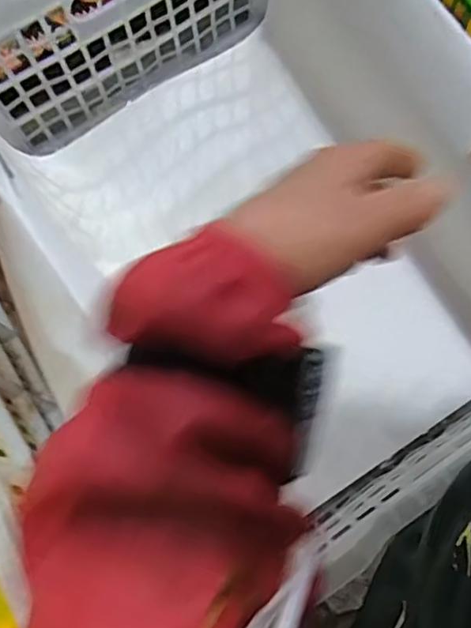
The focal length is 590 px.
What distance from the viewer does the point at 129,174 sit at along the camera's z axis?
65.8 centimetres

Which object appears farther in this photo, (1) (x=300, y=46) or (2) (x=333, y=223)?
(1) (x=300, y=46)

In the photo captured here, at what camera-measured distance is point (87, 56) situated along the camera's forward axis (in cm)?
59.5

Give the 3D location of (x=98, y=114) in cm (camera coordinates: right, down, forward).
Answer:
(-14.5, -21.1, 67.5)

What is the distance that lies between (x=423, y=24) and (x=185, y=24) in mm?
286

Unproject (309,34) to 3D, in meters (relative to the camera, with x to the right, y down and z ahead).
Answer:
(0.073, -0.260, 0.586)

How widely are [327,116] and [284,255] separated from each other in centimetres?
43.6

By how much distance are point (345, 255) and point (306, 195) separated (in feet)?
0.108

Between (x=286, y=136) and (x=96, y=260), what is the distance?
0.797ft

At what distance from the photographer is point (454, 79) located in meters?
0.448

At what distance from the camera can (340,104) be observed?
0.605 metres

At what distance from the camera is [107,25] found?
0.578 m

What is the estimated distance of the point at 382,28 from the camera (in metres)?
0.488

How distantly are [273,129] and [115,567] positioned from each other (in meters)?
0.552

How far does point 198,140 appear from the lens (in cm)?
66.6

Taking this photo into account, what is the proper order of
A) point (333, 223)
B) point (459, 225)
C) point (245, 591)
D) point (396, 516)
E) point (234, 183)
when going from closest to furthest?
point (245, 591), point (333, 223), point (396, 516), point (459, 225), point (234, 183)

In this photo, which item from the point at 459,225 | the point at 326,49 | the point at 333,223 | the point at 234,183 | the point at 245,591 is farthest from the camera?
the point at 234,183

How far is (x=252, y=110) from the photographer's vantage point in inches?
26.39

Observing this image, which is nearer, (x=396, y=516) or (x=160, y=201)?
(x=396, y=516)

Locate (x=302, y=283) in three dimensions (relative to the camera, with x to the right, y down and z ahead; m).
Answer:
(0.029, -0.011, 0.251)

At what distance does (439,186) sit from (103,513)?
0.206 meters

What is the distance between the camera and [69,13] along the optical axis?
1.782 ft

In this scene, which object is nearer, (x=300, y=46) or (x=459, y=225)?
(x=459, y=225)
